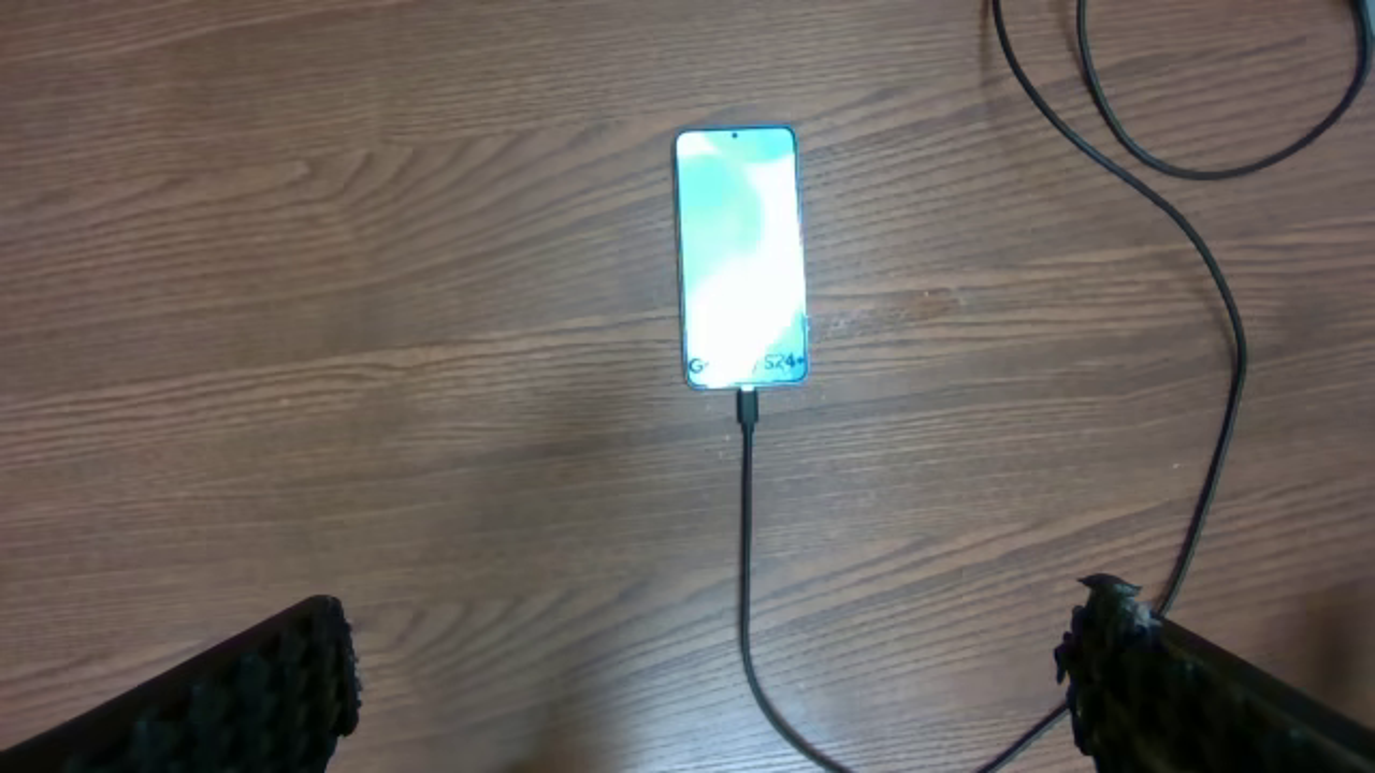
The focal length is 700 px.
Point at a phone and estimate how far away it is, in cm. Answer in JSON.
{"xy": [740, 256], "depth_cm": 42.5}
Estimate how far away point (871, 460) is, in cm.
43.7
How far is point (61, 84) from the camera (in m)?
0.42
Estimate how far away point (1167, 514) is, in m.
0.44
